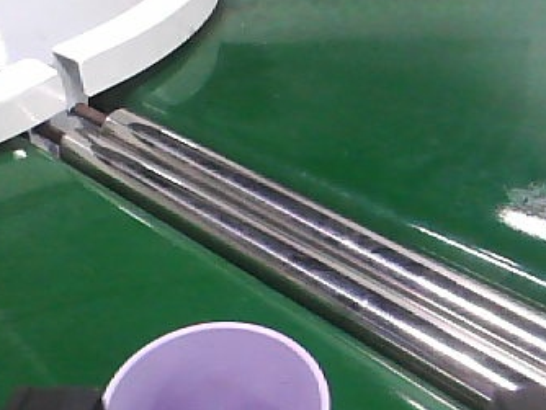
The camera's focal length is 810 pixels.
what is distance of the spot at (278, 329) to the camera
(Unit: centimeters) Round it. 44 centimeters
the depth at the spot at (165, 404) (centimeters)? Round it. 31 centimeters
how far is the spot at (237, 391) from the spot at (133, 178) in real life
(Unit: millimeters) 281 millimeters
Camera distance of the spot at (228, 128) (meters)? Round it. 0.61 meters
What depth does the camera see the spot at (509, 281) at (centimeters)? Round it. 46 centimeters
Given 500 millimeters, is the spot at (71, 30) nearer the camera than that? No
